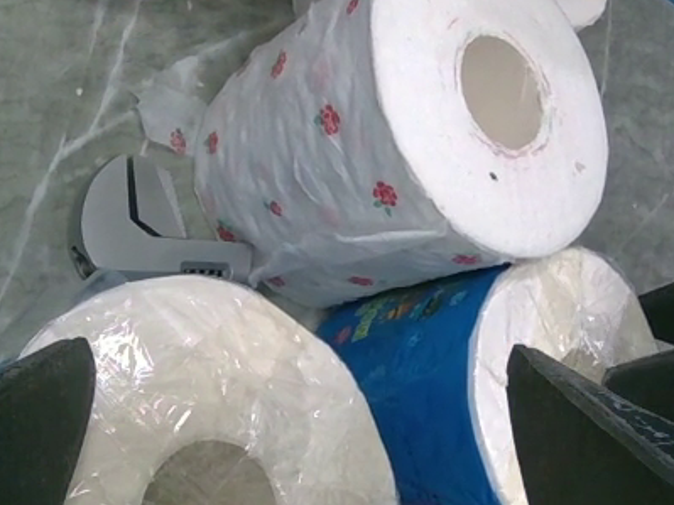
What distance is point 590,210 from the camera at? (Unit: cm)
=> Depth: 25.3 cm.
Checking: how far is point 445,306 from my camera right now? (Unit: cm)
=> I'd estimate 25.1 cm.
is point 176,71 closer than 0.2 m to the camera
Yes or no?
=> No
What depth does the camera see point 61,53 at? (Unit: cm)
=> 27.2 cm from the camera.
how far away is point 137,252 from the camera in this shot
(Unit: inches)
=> That's 10.1 in.
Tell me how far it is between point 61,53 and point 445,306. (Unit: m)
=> The distance is about 0.169 m.
